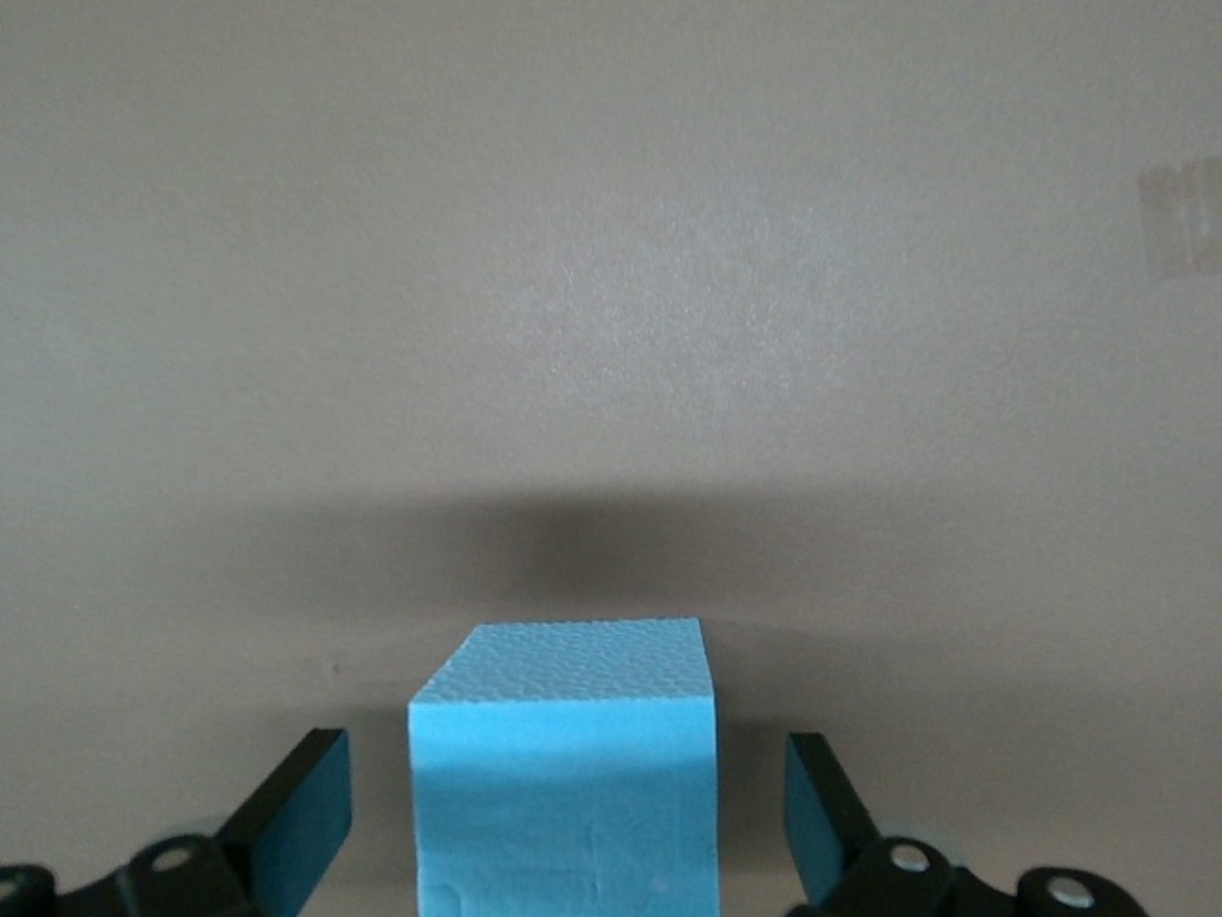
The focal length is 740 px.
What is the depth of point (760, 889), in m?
0.188
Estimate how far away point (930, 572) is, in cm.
18.1
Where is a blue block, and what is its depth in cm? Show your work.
Pixel: (566, 736)
Endpoints: (414, 773), (715, 767)
Apparent span = √((715 − 414)² + (773 − 767)²) = 301 px
Actual span ≈ 5.2 cm
Depth = focal length × actual span ÷ apparent span = 740 × 5.2 ÷ 301 = 12.8 cm
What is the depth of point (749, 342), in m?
0.179
